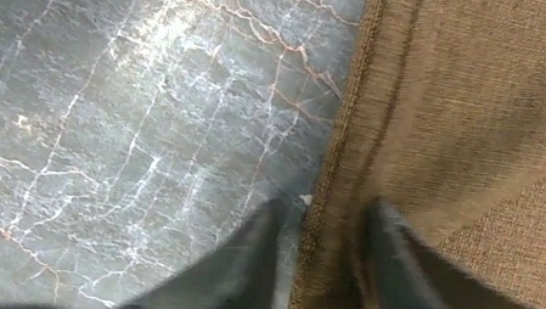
Which is closer: point column 93, row 172, point column 234, row 239?
point column 234, row 239
How far is point column 234, row 239 away from point column 116, row 274?
around 5.8 centimetres
Please report the distance between the lens and point column 116, row 274.
around 15.7 centimetres
Say the depth of point column 350, row 222.
around 15.3 centimetres
Estimate the camera's range to point column 184, row 88.
around 14.9 centimetres
Let me know the depth of point column 265, row 144.
around 15.2 centimetres
Let me know the depth of point column 152, row 185.
around 15.3 centimetres
